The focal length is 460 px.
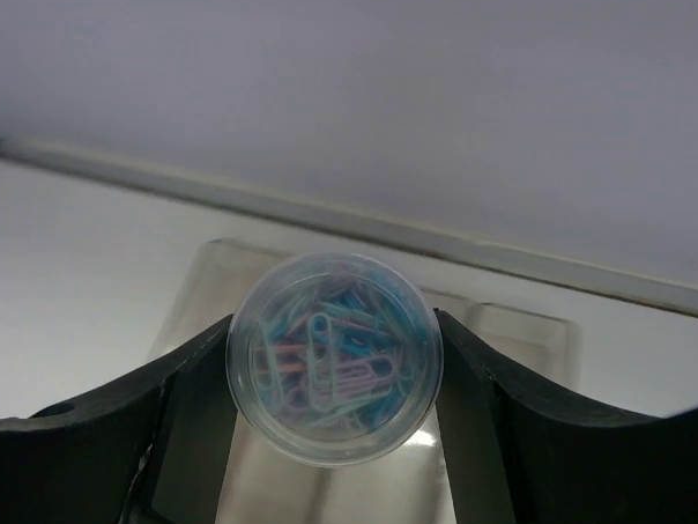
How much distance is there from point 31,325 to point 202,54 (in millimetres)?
311

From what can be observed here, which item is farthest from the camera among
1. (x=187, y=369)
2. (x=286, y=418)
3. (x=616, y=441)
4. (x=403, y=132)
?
(x=403, y=132)

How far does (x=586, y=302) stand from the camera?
42.6cm

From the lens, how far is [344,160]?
1.471ft

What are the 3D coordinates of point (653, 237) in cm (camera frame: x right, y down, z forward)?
(27.2, -2.2, 40.1)

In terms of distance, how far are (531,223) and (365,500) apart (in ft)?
0.948

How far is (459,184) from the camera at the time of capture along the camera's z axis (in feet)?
1.395

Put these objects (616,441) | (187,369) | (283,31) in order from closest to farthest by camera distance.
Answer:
(616,441) → (187,369) → (283,31)

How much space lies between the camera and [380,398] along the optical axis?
151 millimetres

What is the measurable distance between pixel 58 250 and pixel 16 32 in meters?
0.215

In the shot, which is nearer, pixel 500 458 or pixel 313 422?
pixel 500 458

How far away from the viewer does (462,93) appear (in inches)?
13.38

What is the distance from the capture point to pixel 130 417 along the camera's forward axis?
7.3 cm

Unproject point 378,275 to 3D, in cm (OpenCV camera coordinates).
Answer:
(1.1, 0.5, 16.6)

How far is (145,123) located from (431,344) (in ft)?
1.528

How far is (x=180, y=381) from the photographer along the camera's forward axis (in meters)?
0.093

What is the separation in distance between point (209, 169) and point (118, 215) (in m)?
0.113

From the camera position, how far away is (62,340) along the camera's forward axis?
1.444 ft

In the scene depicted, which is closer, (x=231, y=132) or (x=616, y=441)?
(x=616, y=441)

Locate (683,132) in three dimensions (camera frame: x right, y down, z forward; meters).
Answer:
(0.230, -0.089, 0.308)

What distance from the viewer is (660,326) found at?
411mm

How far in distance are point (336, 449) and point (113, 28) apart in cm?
41.7

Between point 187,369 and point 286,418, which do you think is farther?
point 286,418
